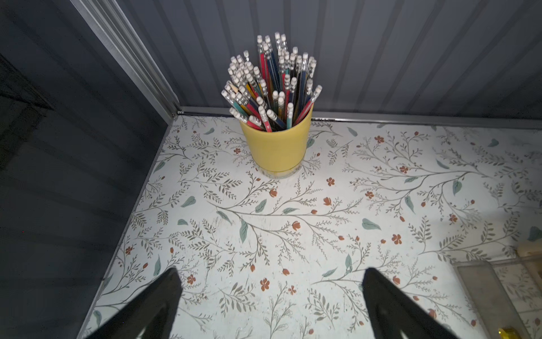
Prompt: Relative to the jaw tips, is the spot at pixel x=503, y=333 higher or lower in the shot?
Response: lower

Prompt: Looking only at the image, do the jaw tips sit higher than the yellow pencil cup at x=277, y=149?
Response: no

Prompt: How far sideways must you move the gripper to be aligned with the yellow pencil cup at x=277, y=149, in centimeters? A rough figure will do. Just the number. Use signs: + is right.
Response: 1

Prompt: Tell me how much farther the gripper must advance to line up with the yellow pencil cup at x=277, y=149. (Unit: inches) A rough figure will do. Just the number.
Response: 8

